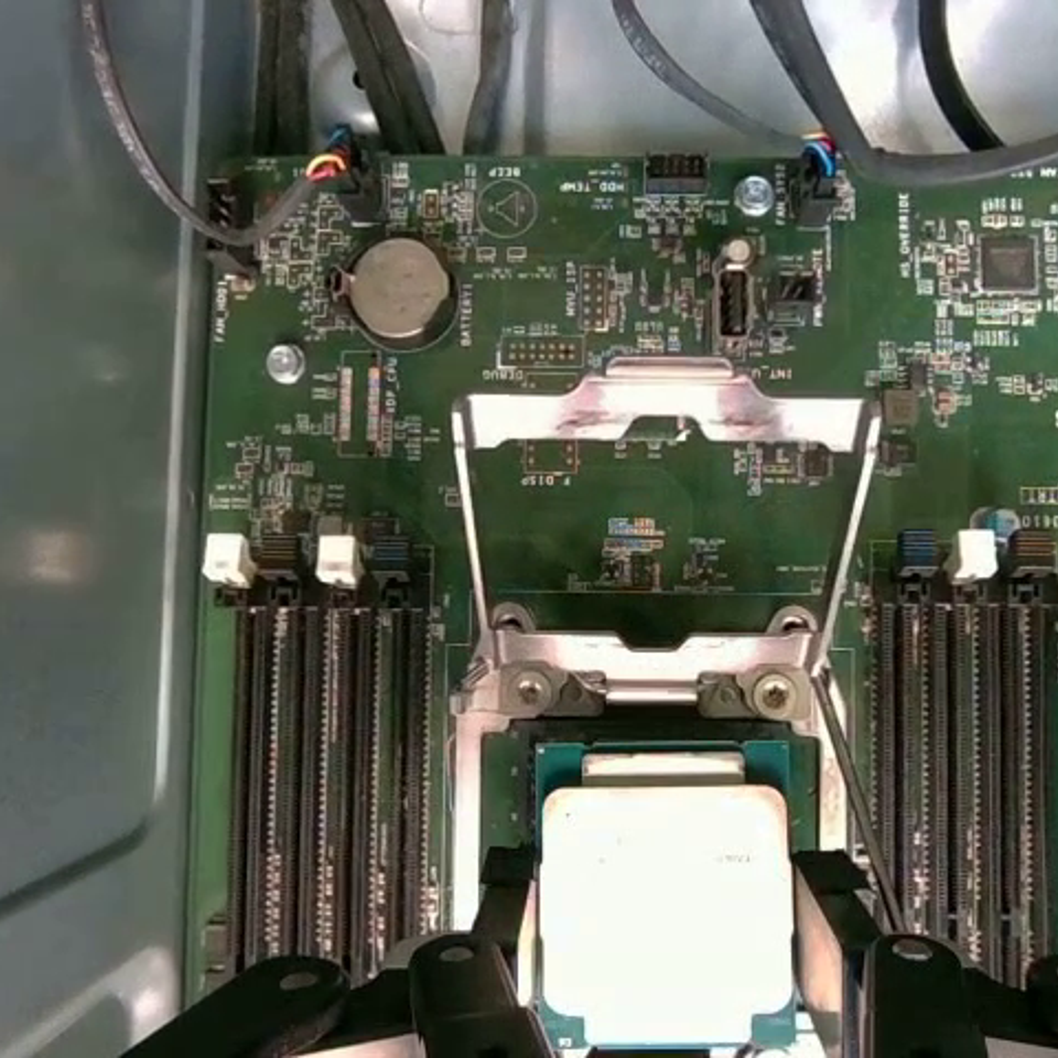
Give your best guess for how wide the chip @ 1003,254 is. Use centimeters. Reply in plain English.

To fit around the chip @ 1003,254, the fingers should spread 1.2cm.

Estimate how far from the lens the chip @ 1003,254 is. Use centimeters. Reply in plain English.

The camera is separated from the chip @ 1003,254 by 17.6cm.

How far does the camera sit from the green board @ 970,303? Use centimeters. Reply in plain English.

The camera is separated from the green board @ 970,303 by 17.6cm.

